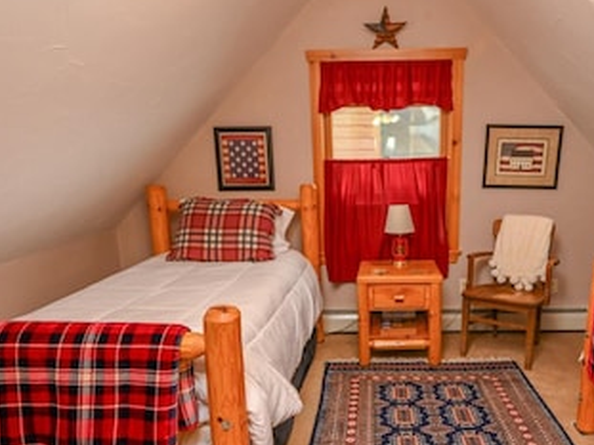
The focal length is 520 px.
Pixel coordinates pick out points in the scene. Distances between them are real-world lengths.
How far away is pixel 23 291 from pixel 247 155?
151 centimetres

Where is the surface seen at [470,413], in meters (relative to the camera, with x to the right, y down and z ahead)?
(0.86, 0.94, 2.40)

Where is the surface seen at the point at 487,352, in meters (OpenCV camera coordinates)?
(1.22, 0.83, 3.13)

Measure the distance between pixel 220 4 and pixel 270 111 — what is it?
3.69 ft

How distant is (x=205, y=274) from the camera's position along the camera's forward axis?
292 cm

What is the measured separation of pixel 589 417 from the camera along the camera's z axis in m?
2.16

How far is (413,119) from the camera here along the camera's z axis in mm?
3484

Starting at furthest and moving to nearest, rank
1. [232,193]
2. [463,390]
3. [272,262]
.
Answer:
[232,193]
[272,262]
[463,390]

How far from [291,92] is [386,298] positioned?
1.49 m

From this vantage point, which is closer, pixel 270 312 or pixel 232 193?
pixel 270 312

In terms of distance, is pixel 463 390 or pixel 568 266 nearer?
pixel 463 390

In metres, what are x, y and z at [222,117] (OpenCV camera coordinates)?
(-0.45, -0.67, 3.62)

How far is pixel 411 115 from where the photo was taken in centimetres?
349

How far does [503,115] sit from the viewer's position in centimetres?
334

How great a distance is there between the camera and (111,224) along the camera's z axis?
3.74 metres

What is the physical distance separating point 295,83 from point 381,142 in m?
0.67

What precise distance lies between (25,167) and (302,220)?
169cm

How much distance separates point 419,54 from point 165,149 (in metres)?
1.68

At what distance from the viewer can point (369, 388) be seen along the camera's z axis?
2747 mm

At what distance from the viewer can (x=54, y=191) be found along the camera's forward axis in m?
2.56

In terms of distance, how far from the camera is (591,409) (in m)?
2.15

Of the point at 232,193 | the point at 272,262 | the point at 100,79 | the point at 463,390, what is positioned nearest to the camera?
the point at 100,79

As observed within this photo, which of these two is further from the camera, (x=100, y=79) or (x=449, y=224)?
(x=449, y=224)
